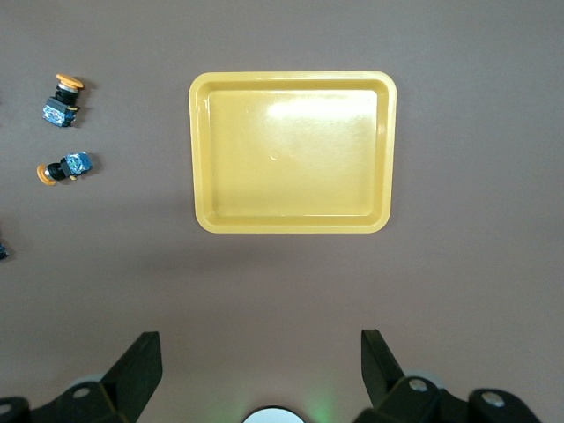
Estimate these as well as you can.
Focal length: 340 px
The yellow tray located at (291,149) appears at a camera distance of 59 centimeters.
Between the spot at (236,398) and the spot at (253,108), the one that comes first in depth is the spot at (253,108).
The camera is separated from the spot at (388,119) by 54 centimeters.
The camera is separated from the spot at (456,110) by 56 centimeters.
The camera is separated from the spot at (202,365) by 68 centimeters.
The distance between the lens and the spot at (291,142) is 58 centimeters.
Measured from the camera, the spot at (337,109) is 57 centimeters away.
